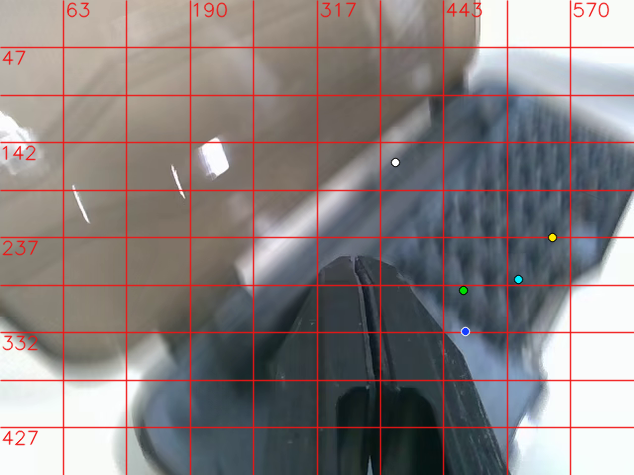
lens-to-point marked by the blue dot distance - 12.0 cm
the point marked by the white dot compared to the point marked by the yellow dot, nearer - the point marked by the yellow dot
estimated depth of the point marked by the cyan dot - 13.6 cm
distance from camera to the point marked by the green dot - 13.0 cm
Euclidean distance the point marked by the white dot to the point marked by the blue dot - 8.2 cm
